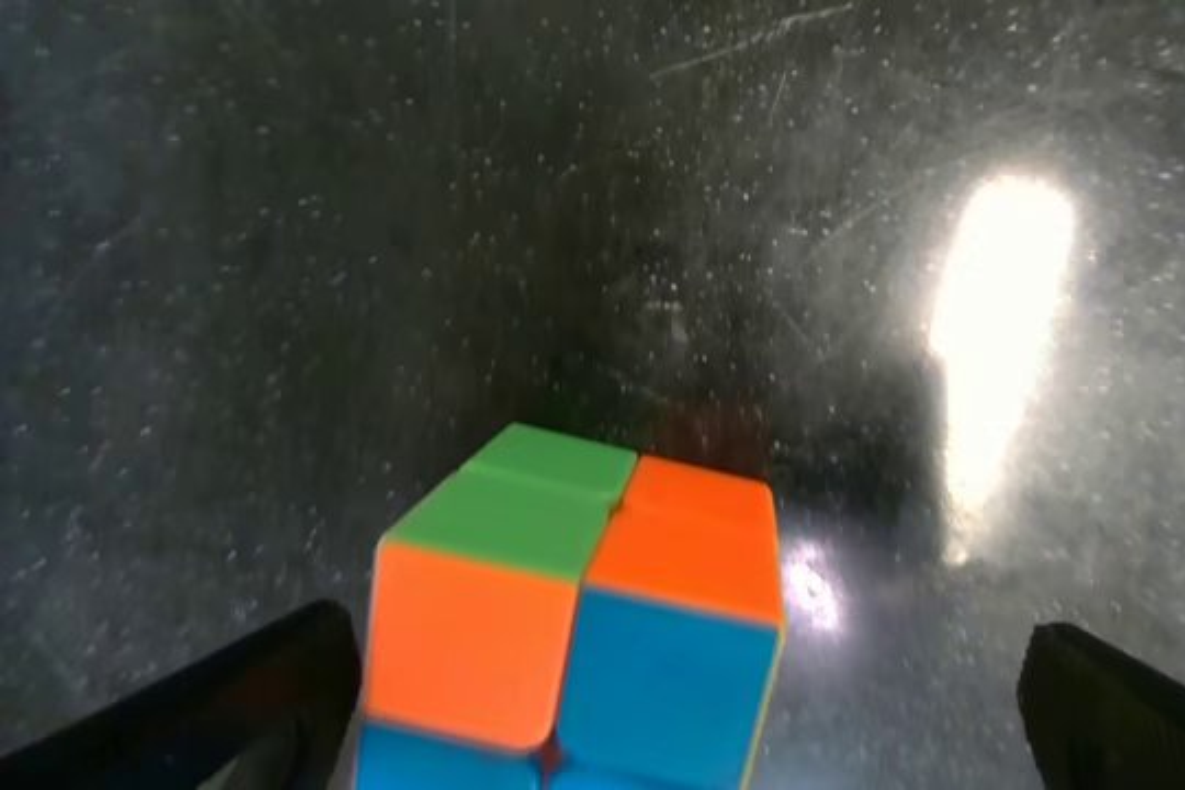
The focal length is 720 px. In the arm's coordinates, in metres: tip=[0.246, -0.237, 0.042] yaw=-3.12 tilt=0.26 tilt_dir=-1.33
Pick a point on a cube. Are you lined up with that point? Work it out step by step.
Cube: pixel (587, 615)
Spot straight below the gripper: (700, 622)
Offset right in the picture: about -0.013 m
Offset up in the picture: about 0.007 m
Picture right, in the arm's axes = (cos(yaw), sin(yaw)) = (cos(-3.12), sin(-3.12)) = (-1.000, -0.022)
Picture up, in the arm's axes = (-sin(yaw), cos(yaw)) = (0.022, -1.000)
Move = offset right * picture right + offset up * picture up = -0.013 * (-1.000, -0.022) + 0.007 * (0.022, -1.000) = (0.013, -0.007) m
Goal = tip + move = (0.246, -0.237) + (0.013, -0.007) = (0.259, -0.244) m
Length of the move = sqrt(0.013^2 + (-0.007)^2) = 0.015 m
Lined up (within 0.02 m)? 0.015 < 0.02, so yes
